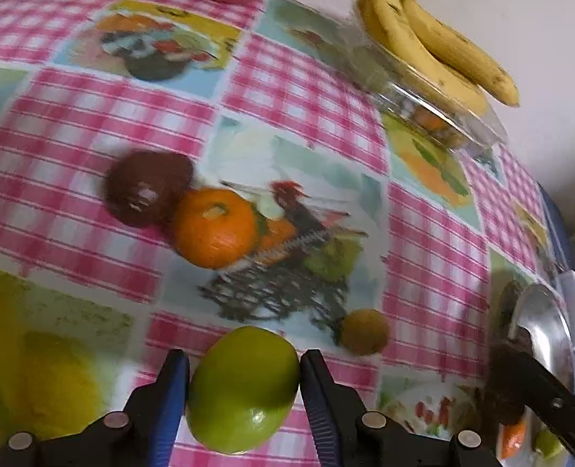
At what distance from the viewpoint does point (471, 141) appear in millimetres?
284

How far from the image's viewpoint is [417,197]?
9.12 inches

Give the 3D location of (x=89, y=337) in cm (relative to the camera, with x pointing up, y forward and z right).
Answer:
(-4.1, 11.1, -7.9)

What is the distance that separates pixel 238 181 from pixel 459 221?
187 mm

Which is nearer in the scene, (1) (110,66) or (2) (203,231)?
(2) (203,231)

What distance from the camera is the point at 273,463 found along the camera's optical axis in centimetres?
12.1

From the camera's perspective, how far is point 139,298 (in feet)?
0.419

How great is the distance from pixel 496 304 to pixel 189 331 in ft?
0.824

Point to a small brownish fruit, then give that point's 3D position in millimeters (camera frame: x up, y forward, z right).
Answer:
[365, 332], at (-47, 153, 39)

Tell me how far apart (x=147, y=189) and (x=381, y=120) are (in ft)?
0.689

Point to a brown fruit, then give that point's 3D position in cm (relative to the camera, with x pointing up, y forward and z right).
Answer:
[148,194], at (1.7, 12.3, -5.5)

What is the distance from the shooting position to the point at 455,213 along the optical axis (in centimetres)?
25.0

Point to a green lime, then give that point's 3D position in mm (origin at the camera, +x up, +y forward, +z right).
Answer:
[243,398], at (-54, 98, -13)

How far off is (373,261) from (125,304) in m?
0.138

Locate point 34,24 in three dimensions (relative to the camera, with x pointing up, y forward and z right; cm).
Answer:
(16.9, 15.6, -17.9)

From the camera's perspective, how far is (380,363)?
0.168 meters

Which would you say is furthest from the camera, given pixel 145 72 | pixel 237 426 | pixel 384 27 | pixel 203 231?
pixel 384 27

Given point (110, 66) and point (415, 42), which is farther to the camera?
point (415, 42)

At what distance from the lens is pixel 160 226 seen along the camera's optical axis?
0.145 m

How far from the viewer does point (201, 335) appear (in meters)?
0.133
